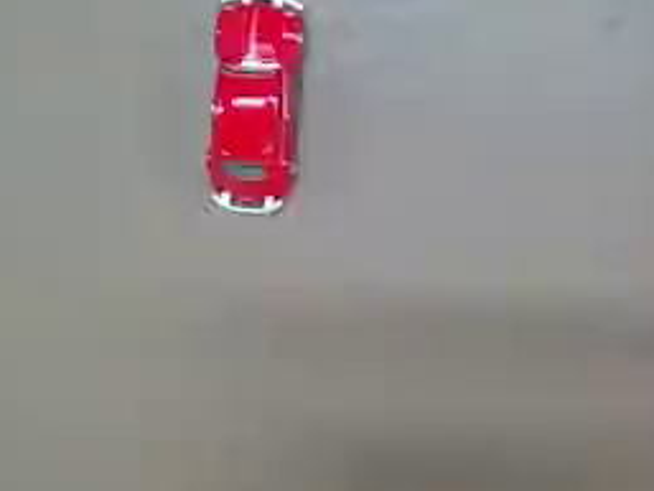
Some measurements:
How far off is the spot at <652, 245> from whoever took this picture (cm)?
53.1 cm.
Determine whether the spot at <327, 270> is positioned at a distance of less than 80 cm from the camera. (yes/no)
Yes.
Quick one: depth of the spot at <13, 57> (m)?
0.568 m.
